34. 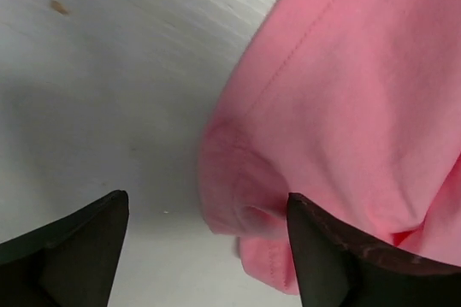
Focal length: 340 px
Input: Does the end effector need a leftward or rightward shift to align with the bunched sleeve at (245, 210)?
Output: right
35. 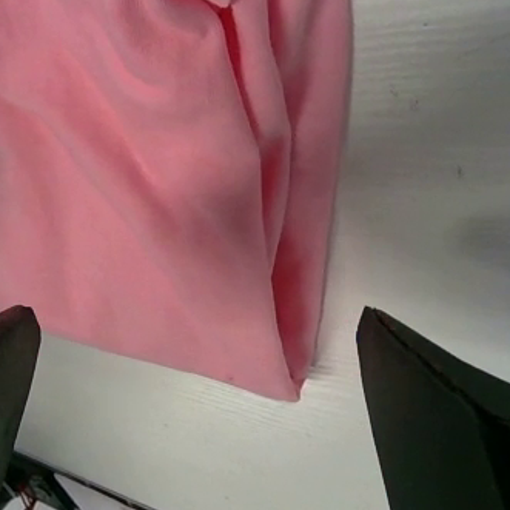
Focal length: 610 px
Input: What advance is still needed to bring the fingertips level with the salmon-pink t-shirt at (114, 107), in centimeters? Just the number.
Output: 6.7
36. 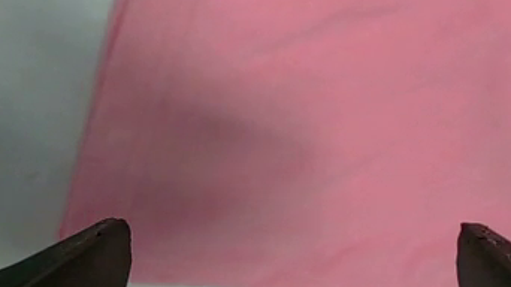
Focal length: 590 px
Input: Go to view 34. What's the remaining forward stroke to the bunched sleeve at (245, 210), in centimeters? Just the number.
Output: 1.0
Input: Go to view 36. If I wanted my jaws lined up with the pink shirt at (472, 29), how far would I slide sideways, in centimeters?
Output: 7.3 right
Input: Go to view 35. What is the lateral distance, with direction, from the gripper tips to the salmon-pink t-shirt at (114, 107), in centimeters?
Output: 2.7 left
